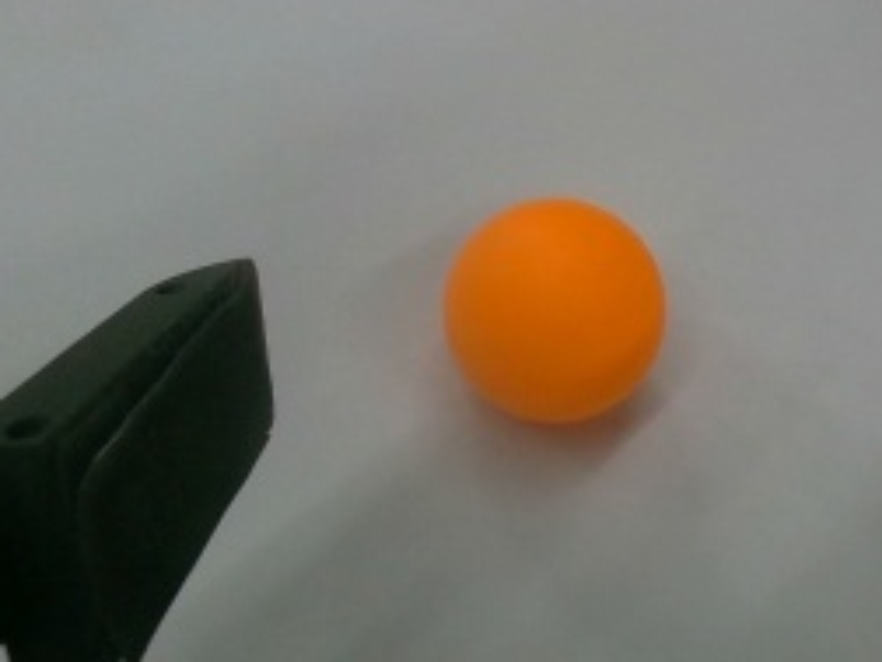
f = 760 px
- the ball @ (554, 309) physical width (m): 0.038
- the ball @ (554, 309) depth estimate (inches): 4.8
